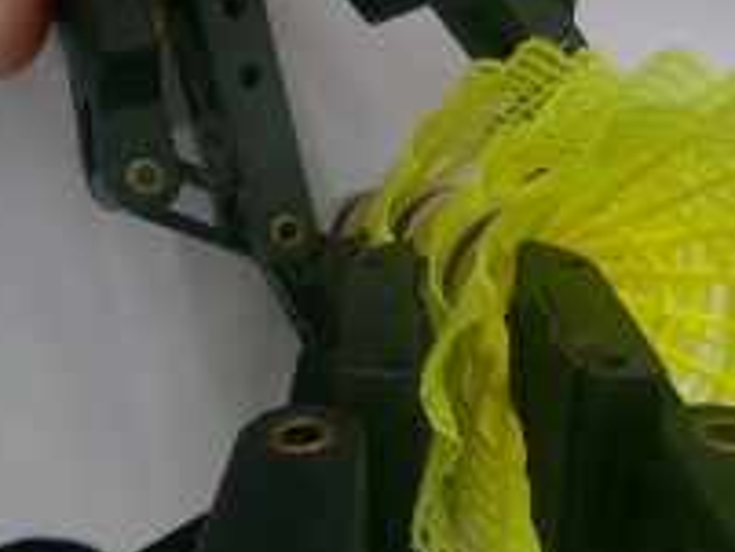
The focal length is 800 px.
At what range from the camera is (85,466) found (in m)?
0.16

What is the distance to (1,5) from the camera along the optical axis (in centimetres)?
11.1

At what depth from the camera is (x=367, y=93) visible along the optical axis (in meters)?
0.22

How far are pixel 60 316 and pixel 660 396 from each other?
0.14 meters

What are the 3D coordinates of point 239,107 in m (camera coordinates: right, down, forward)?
(-0.019, -0.025, 0.117)

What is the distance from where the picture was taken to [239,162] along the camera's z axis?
4.63 inches

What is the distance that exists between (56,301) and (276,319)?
47 mm

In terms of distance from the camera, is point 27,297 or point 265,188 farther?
point 27,297

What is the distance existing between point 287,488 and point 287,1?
0.20m

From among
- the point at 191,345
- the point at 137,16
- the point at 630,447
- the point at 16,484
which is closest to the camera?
the point at 630,447

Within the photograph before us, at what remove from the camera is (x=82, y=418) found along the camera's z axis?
0.16m

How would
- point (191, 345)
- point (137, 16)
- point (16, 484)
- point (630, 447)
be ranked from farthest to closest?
point (191, 345)
point (16, 484)
point (137, 16)
point (630, 447)

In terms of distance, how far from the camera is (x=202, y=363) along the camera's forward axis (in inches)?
6.83

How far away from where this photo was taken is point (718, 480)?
0.198ft

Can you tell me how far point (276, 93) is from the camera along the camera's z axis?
11.9 cm

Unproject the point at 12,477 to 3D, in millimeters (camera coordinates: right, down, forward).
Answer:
(-67, 38, 154)

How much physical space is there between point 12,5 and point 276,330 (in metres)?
0.09

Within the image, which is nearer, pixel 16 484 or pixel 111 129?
pixel 111 129

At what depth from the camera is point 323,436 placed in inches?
2.68

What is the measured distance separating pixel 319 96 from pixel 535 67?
105mm

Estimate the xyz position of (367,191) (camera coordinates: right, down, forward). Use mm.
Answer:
(0, -20, 191)
